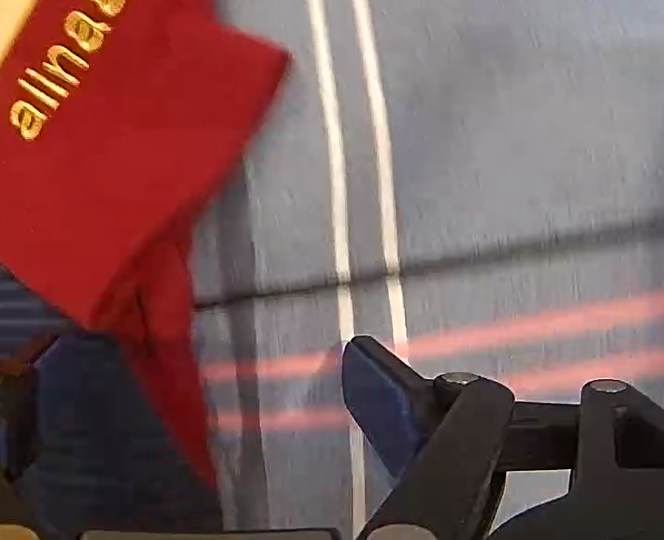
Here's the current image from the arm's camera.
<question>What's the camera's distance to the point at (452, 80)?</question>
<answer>about 18 centimeters</answer>
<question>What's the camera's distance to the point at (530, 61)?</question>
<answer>about 18 centimeters</answer>
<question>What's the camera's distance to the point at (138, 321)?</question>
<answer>about 18 centimeters</answer>
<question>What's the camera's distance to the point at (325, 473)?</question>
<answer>about 18 centimeters</answer>
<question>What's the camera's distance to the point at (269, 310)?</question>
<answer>about 18 centimeters</answer>
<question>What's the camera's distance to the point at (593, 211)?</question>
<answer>about 17 centimeters</answer>
